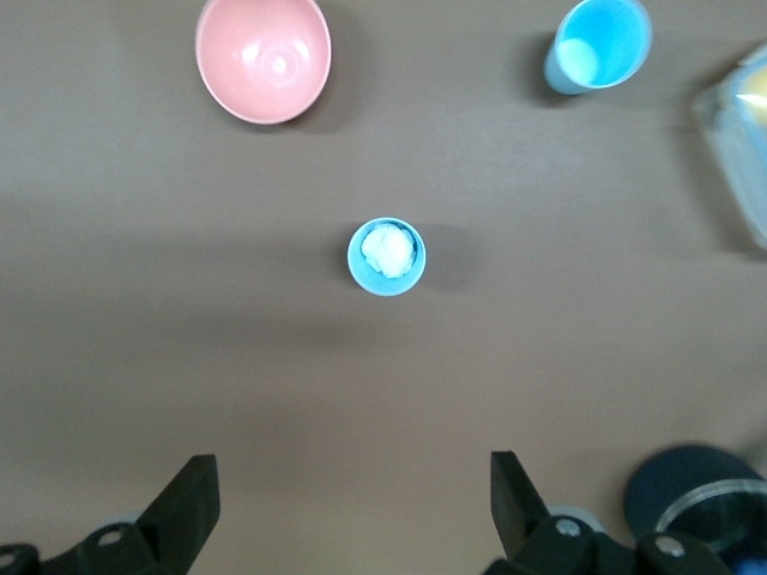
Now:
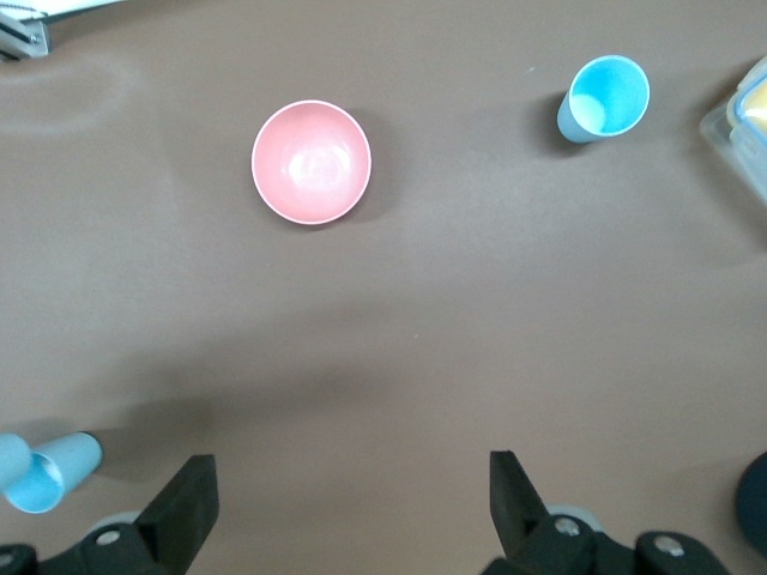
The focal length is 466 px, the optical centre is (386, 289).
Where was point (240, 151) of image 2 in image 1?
[192, 25]
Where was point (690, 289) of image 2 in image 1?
[639, 275]
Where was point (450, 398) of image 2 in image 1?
[372, 338]
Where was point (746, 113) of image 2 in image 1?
[742, 96]
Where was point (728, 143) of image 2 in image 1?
[717, 126]
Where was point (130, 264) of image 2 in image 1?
[54, 129]
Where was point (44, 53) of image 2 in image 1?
out of view
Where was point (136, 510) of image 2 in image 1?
[35, 391]
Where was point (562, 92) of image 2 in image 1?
[555, 32]
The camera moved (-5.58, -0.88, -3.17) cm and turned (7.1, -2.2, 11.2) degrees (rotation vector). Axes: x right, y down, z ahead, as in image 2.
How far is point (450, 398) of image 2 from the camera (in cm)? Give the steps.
In image 1: (372, 338)
Lens distortion: small
Without the rotation = (372, 338) rotated by (-7.1, 2.2, -11.2) degrees = (405, 397)
Disparity in x = 405 − 450 = -45 px
Pixels from centre = 405 − 386 = 19 px
Depth = (focal length × move right − pixels from centre × move ahead) ÷ disparity = (466 × (-5.58) − 19 × (-3.17)) ÷ (-45) = (-2600.28 − (-60.23)) ÷ (-45) = -2540.05 ÷ (-45) = 56.4 cm
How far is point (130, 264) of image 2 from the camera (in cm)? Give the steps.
In image 1: (54, 129)
Lens distortion: small
Without the rotation = (54, 129) rotated by (-7.1, 2.2, -11.2) degrees = (70, 256)
Disparity in x = 70 − 130 = -60 px
Pixels from centre = 70 − 386 = -316 px
Depth = (focal length × move right − pixels from centre × move ahead) ÷ disparity = (466 × (-5.58) − (-316) × (-3.17)) ÷ (-60) = (-2600.28 − 1001.72) ÷ (-60) = -3602 ÷ (-60) = 60.0 cm
